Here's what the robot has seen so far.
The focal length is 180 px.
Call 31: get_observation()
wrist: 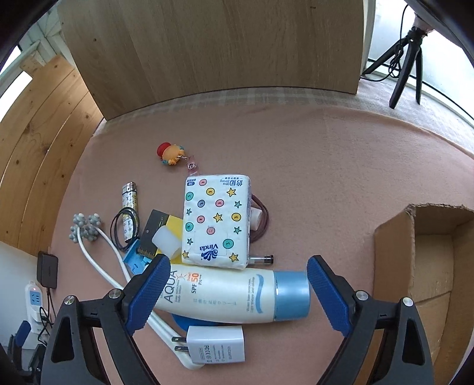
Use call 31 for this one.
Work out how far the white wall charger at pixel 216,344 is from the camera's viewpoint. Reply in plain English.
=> Around 117mm.
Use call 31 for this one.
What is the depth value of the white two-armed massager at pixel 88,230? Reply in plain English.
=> About 192mm from the camera.
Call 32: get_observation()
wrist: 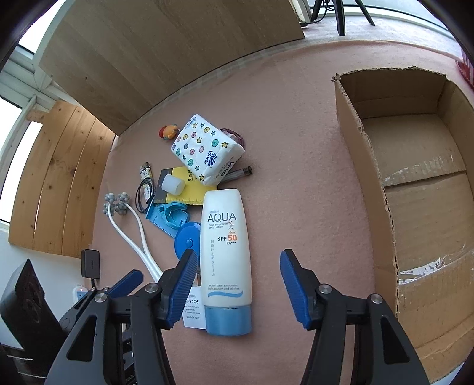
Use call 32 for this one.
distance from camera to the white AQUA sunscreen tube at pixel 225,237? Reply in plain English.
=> I'd estimate 162mm.
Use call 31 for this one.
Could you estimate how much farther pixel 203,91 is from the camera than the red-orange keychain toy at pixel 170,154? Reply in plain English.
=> By about 68mm.
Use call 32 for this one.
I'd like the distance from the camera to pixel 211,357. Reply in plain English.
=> The camera is 158mm from pixel 211,357.
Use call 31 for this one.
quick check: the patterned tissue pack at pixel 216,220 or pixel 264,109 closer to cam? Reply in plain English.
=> Looks like the patterned tissue pack at pixel 216,220.
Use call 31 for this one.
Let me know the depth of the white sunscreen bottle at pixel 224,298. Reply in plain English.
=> I'd estimate 126mm.
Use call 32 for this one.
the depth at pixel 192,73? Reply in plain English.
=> It's 308mm away.
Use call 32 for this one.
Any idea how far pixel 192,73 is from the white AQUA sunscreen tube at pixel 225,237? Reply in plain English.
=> 354mm or so.
